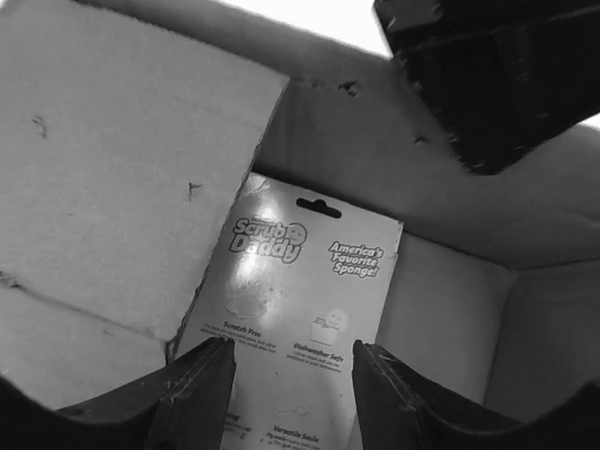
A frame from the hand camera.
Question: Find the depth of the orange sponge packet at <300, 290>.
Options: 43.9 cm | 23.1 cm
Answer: 23.1 cm

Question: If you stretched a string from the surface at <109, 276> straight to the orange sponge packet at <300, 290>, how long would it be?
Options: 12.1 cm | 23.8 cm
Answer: 12.1 cm

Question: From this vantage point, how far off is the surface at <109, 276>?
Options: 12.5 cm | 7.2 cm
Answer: 12.5 cm

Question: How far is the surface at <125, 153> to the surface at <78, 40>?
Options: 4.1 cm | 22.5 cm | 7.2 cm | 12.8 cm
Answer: 4.1 cm

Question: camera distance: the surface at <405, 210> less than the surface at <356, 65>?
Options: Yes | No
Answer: No

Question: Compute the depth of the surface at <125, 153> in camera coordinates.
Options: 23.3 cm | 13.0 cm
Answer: 13.0 cm

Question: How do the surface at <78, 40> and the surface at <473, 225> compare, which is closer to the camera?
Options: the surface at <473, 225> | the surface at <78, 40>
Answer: the surface at <78, 40>

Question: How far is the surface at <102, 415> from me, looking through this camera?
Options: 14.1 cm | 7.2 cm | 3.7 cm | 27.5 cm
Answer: 7.2 cm

